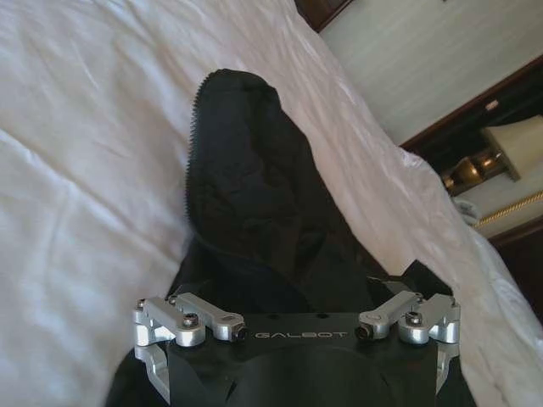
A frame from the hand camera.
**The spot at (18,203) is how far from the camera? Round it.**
Approx. 19 cm.

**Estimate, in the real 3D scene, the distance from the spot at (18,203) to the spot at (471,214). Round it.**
Approx. 252 cm.

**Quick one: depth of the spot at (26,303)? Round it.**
Approx. 17 cm.

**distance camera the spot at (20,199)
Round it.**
Approx. 19 cm.

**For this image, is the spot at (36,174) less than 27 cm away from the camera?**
Yes.

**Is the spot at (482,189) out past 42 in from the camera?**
Yes.

